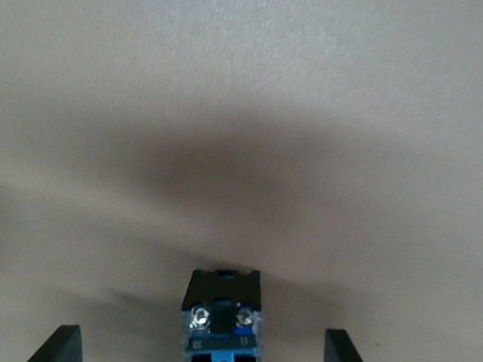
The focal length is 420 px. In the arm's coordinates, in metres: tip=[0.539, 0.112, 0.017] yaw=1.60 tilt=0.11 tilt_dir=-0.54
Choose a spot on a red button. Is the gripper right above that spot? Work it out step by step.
Red button: at (223, 352)
Where the gripper would land: (206, 338)
Error right in the picture: about 0.007 m
Error up in the picture: about 0.002 m
Picture right, in the arm's axes = (cos(yaw), sin(yaw)) = (cos(1.60), sin(1.60)) = (-0.029, 1.000)
Picture up, in the arm's axes = (-sin(yaw), cos(yaw)) = (-1.000, -0.029)
Move = error right * picture right + error up * picture up = 0.007 * (-0.029, 1.000) + 0.002 * (-1.000, -0.029) = (-0.002, 0.007) m
New position = tip + move = (0.539, 0.112) + (-0.002, 0.007) = (0.537, 0.119) m
Distance to move = sqrt((-0.002)^2 + 0.007^2) = 0.007 m
Lined up (within 0.02 m)? 0.007 < 0.02, so yes
